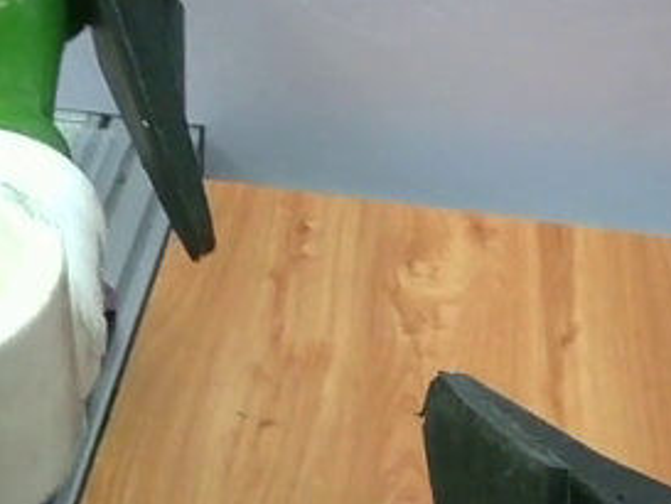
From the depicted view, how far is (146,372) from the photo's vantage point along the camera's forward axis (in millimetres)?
612

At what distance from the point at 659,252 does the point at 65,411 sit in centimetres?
67.0

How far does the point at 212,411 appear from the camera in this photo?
1.957ft

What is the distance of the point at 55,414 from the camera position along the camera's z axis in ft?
0.384

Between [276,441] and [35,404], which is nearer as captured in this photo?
[35,404]

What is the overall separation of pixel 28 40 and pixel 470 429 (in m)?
0.109

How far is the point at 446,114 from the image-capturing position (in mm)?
773

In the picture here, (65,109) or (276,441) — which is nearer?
(276,441)

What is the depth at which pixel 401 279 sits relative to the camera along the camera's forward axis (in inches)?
27.52

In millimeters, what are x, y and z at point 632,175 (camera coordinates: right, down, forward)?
(206, -54, 791)

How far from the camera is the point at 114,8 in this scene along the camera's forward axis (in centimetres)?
20.1

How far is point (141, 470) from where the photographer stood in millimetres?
558

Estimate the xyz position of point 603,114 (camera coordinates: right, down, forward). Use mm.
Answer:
(179, -94, 762)

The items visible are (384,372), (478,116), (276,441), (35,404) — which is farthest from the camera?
(478,116)

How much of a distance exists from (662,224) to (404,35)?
241 mm

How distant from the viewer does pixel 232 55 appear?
0.760m

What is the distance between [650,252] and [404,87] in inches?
7.80

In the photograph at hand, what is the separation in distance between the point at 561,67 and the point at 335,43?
15.2 cm

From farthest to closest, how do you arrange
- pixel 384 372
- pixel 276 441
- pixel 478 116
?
pixel 478 116 > pixel 384 372 > pixel 276 441

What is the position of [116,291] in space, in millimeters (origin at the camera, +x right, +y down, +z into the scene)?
(-141, 25, 663)

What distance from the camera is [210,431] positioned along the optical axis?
1.922ft

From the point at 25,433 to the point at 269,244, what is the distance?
0.599m

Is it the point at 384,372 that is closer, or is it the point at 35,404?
the point at 35,404
